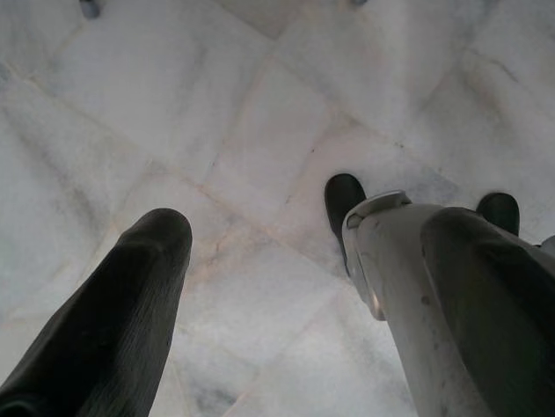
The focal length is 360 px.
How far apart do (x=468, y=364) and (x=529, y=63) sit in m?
0.661

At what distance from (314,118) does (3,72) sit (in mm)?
542

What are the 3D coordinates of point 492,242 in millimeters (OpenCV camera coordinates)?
(47, 7, 77)

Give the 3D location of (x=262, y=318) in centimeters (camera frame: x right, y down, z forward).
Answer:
(-2.6, 19.1, 62.2)

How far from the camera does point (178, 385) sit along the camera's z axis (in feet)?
2.108

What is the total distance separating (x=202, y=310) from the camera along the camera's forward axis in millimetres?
629

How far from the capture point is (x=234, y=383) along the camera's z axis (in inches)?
25.00

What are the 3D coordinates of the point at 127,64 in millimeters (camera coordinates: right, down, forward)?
(-252, -243, 604)

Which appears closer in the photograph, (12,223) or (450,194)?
(450,194)

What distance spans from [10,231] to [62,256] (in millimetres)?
104

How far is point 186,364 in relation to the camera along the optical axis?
2.096 ft

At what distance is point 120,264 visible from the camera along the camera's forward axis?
2.74 inches

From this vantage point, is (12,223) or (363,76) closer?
(363,76)

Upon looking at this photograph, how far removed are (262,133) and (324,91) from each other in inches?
4.85

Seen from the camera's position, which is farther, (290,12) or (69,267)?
(69,267)

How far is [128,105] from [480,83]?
1.917 feet

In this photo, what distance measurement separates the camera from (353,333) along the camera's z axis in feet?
2.006

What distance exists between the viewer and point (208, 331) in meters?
0.632

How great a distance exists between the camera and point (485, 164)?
578 mm

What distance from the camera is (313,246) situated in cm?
60.7

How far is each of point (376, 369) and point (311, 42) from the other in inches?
22.18
